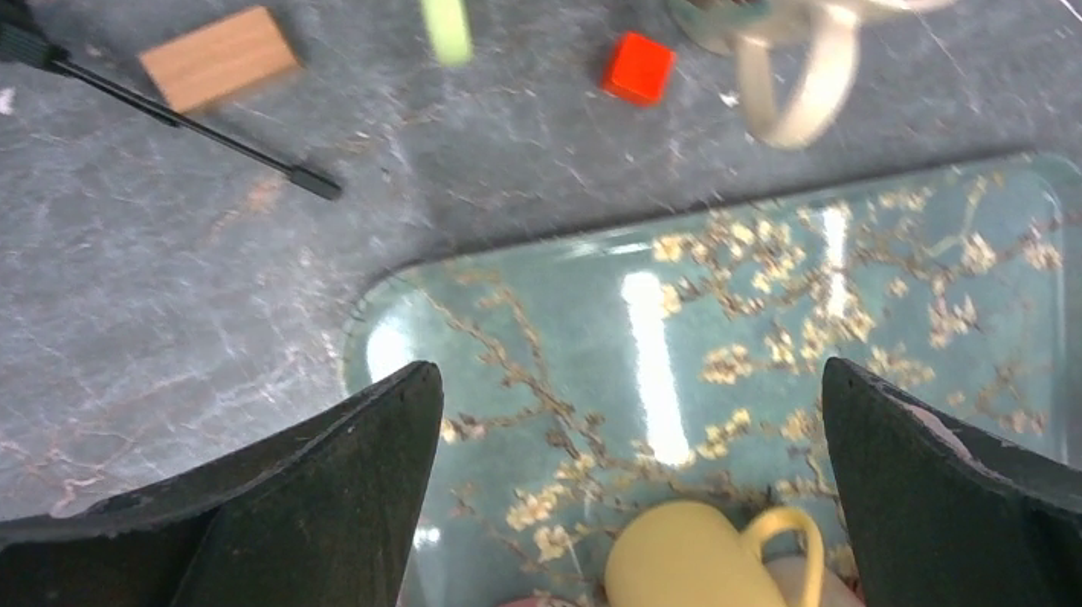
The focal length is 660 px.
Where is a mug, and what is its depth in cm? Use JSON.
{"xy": [696, 603], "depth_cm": 29.2}
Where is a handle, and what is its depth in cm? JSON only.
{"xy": [791, 127], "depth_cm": 23.8}
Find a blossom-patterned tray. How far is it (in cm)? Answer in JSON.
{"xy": [629, 346], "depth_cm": 34.6}
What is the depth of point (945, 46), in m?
0.382
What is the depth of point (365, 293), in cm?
30.9
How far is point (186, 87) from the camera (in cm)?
25.5
